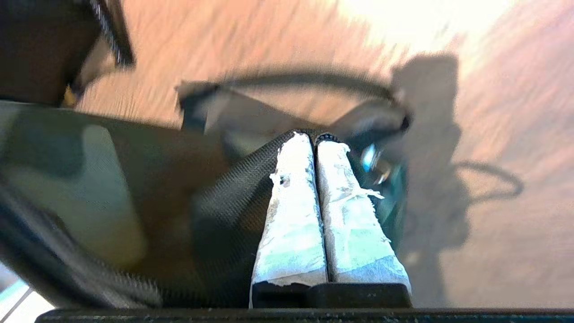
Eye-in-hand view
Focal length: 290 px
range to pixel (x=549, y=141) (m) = 0.295
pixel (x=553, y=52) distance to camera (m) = 0.267
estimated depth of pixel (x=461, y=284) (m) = 0.394
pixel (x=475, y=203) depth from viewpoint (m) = 0.345
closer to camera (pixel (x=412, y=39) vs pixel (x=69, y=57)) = pixel (x=412, y=39)
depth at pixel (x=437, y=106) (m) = 0.320
